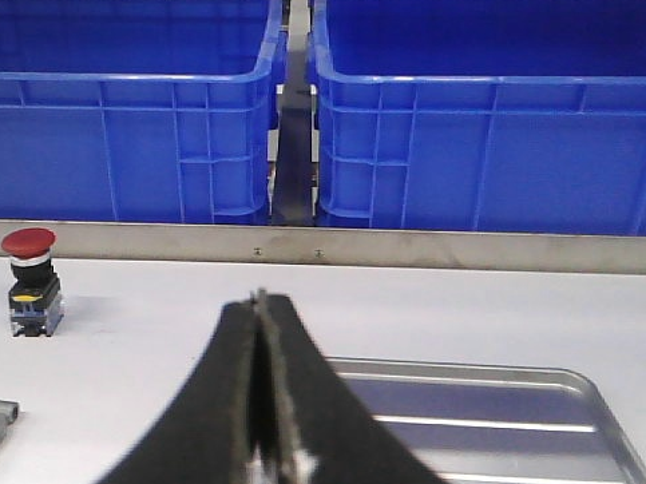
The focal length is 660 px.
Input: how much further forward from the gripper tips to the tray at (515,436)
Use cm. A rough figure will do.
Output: About 21 centimetres
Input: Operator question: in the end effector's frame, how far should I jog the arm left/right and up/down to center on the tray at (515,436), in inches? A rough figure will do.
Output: Right 6 inches, then down 8 inches
